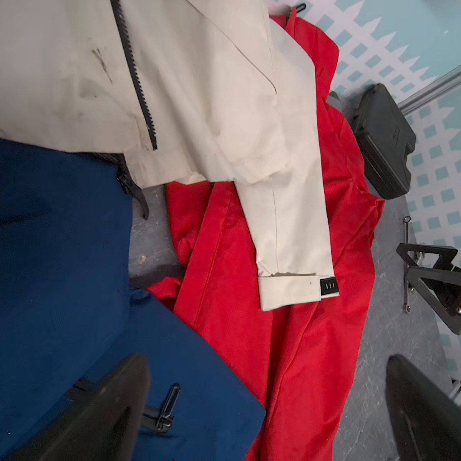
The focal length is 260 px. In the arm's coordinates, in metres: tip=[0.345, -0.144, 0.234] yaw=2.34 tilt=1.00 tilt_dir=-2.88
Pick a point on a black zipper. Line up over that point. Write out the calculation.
Black zipper: pixel (124, 40)
Going straight down, the gripper lands at: (140, 344)
Gap right in the picture ≈ -0.067 m
Gap up in the picture ≈ 0.222 m
Picture right, in the arm's axes = (cos(yaw), sin(yaw)) = (cos(2.34), sin(2.34)) = (-0.696, 0.718)
Picture up, in the arm's axes = (-sin(yaw), cos(yaw)) = (-0.718, -0.696)
Move = gap right × picture right + gap up × picture up = -0.067 × (-0.696, 0.718) + 0.222 × (-0.718, -0.696) = (-0.113, -0.203) m
New position = tip + move = (0.345, -0.144) + (-0.113, -0.203) = (0.232, -0.347) m
Length of the move = √((-0.113)² + (-0.203)²) = 0.232 m
Lined up before the move (within 0.02 m)? 0.232 ≥ 0.02, so no
